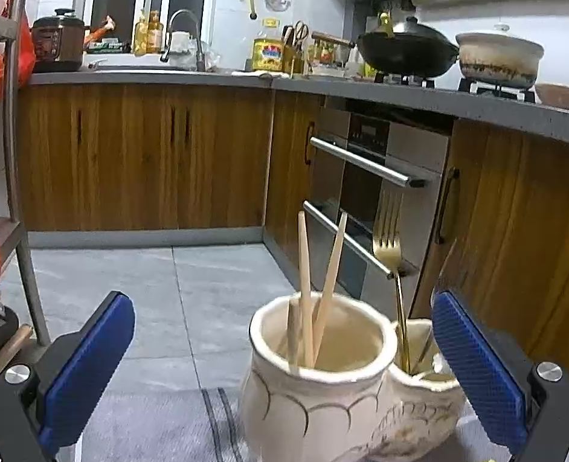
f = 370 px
distance camera to the surface at (368, 200) (cm):
92.7
deeper object, the surface at (366, 443) vs the surface at (55, 220):
surface at (55, 220)
estimated 3D distance, the surface at (366, 443) to the surface at (54, 109) (cm):
156.0
camera depth of the surface at (9, 134) (cm):
60.1
farther from viewpoint the surface at (433, 93) vs the surface at (54, 109):
surface at (54, 109)
camera range to the surface at (156, 310) (cm):
123.1
